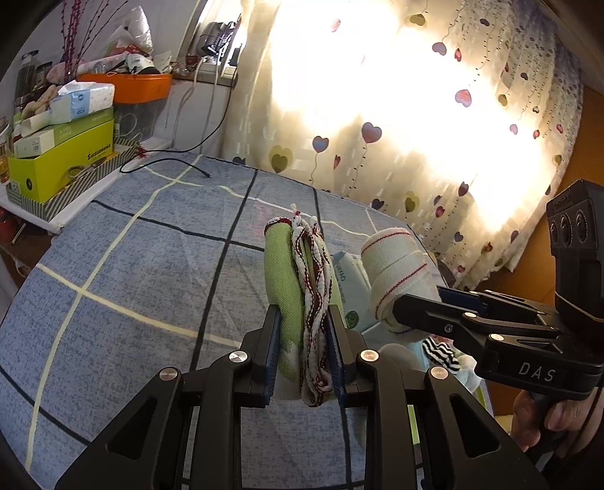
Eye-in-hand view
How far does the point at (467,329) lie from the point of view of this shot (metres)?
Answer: 0.089
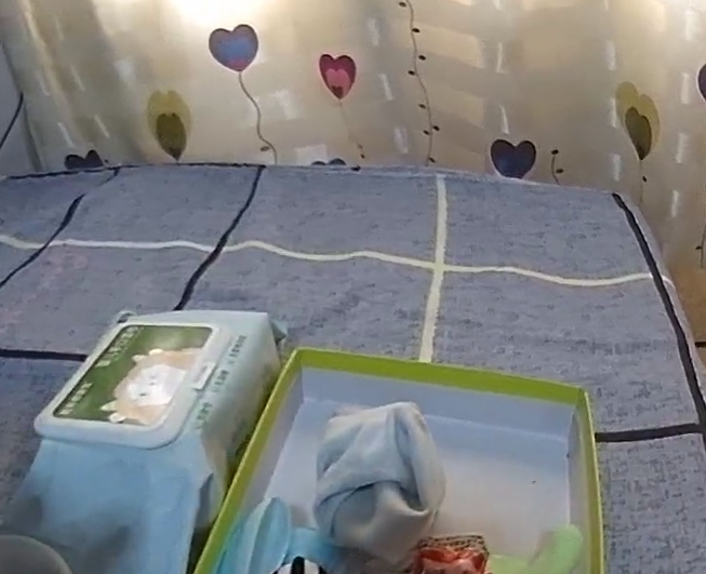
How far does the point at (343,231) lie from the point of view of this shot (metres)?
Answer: 0.524
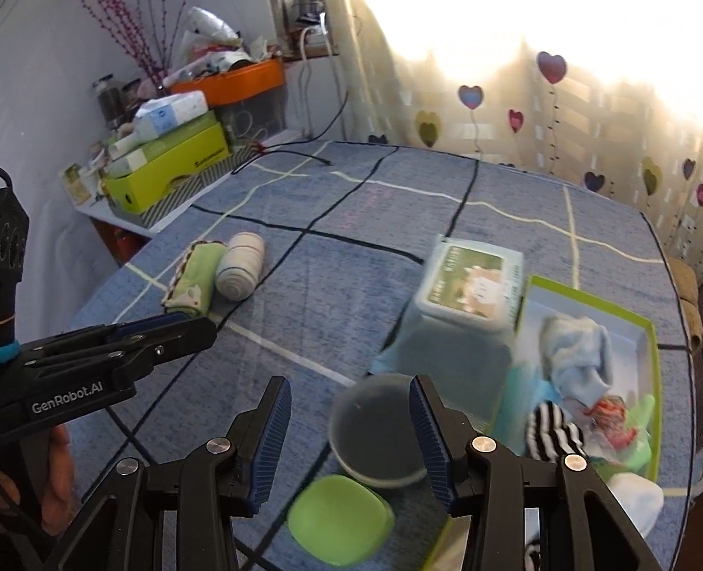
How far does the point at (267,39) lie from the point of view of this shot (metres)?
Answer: 0.610
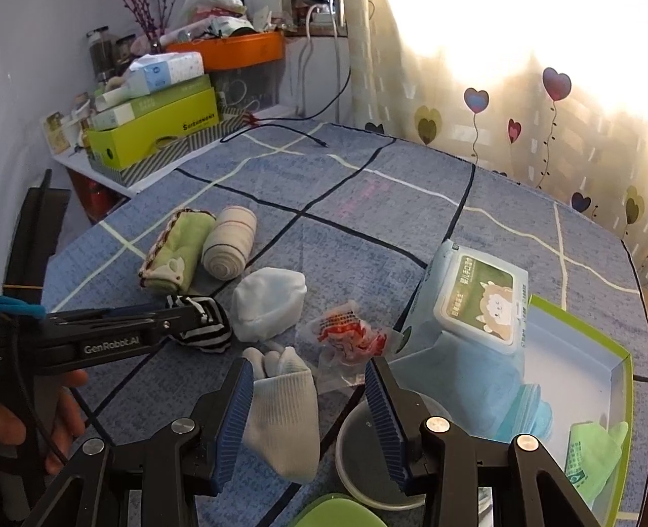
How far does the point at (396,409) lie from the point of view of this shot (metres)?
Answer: 0.083
